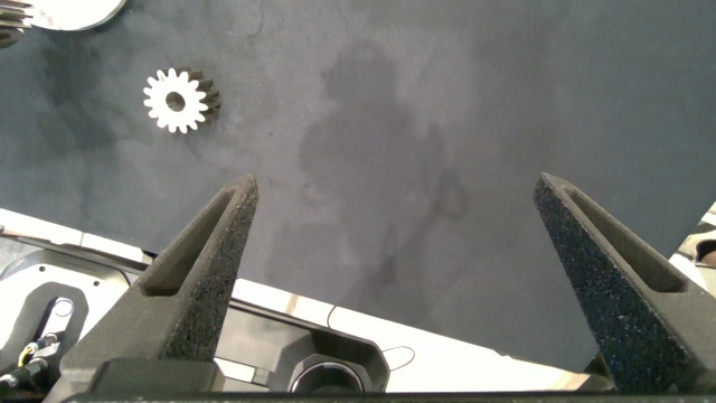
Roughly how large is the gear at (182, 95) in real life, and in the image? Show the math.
Actual size ~ 4.8 cm
Edge pixels: (182, 68), (182, 131)
Apparent size = 131 - 68 = 63 px
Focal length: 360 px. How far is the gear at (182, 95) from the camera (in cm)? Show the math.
Distance from the camera = focal length * actual size / apparent size = 360 * 4.8 / 63 = 27.4 cm
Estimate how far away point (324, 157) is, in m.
0.332
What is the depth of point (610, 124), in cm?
32.0
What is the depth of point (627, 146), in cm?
32.7
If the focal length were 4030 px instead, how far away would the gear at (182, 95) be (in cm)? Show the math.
Distance from the camera = focal length * actual size / apparent size = 4030 * 4.8 / 63 = 307.0 cm
